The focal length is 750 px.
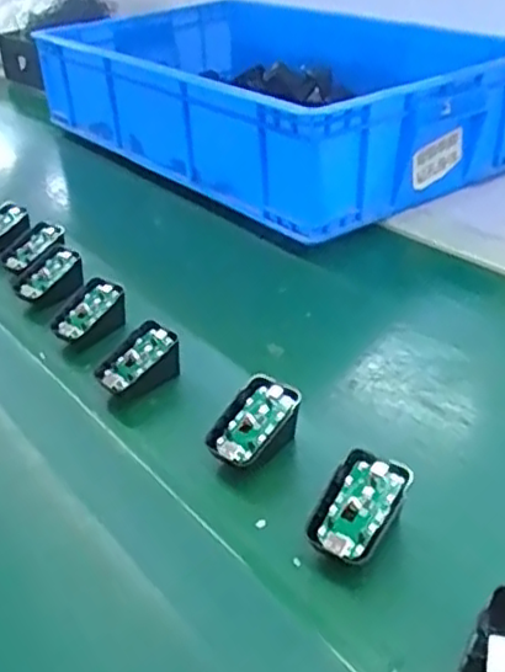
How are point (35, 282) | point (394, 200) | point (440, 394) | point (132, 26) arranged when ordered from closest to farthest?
1. point (440, 394)
2. point (35, 282)
3. point (394, 200)
4. point (132, 26)

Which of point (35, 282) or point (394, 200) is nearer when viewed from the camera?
point (35, 282)

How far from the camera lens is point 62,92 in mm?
1151

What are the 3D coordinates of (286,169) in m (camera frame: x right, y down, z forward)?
(0.035, -0.175, 0.780)

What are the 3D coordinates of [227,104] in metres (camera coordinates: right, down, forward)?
(-0.028, -0.255, 0.813)

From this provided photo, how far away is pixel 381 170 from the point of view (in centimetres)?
80.2

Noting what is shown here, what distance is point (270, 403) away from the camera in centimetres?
54.2

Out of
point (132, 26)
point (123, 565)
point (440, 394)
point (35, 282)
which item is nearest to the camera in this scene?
point (123, 565)

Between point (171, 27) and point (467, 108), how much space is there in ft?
2.37

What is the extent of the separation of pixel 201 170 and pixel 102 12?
2.827 feet

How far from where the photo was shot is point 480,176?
0.94 meters

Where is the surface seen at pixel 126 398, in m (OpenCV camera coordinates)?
(-0.102, 0.050, 0.600)

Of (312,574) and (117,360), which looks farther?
(117,360)

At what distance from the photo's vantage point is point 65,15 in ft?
5.16

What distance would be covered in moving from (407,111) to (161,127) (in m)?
0.32

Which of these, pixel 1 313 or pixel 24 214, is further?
pixel 24 214

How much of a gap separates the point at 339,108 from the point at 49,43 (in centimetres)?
66.9

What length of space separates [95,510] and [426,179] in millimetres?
567

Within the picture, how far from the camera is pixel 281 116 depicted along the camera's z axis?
0.75 meters

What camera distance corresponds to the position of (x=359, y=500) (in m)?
0.47

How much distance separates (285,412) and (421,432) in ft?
0.35

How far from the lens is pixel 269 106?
0.76 metres

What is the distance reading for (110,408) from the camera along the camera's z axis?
0.60 metres
